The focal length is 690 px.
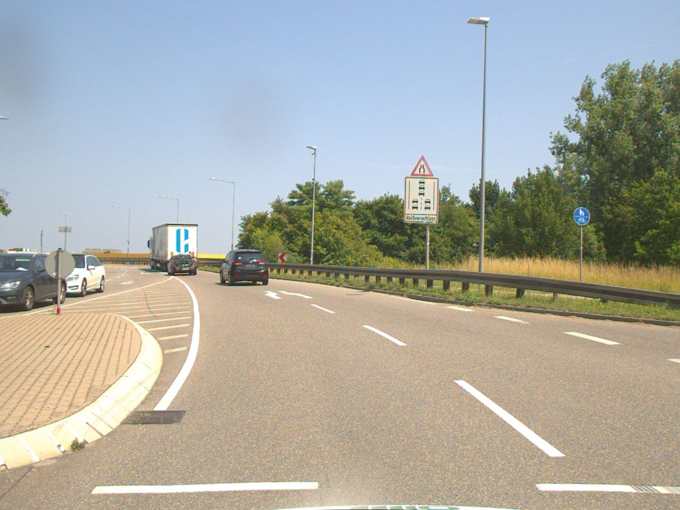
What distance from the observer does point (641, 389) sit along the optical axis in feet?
23.8

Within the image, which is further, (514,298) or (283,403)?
(514,298)

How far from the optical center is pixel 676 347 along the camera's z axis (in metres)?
9.91

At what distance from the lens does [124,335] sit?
36.3 feet

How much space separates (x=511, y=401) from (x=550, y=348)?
3.76 metres

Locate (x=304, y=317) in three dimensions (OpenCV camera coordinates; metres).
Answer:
(-0.79, 1.34, 15.43)

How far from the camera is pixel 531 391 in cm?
722

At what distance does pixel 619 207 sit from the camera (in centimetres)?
6779

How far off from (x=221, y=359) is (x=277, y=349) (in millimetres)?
1086

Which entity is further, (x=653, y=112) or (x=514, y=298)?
(x=653, y=112)

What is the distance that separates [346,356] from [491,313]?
22.1 ft

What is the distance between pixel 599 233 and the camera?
68356mm

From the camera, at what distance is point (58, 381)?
23.7ft

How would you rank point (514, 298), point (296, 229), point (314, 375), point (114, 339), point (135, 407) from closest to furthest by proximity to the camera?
1. point (135, 407)
2. point (314, 375)
3. point (114, 339)
4. point (514, 298)
5. point (296, 229)

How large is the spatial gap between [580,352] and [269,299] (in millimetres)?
12640

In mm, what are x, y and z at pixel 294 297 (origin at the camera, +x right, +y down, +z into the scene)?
(-1455, 1293, 22064)

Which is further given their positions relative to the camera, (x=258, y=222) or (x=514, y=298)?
(x=258, y=222)

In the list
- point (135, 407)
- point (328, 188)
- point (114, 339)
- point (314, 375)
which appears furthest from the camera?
point (328, 188)

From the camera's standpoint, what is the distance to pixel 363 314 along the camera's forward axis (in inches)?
619

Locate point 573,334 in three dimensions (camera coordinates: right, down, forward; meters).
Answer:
(4.04, 1.31, 11.71)

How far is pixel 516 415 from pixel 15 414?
432 centimetres

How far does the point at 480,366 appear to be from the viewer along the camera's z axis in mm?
8794

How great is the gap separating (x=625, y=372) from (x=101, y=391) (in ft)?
19.5
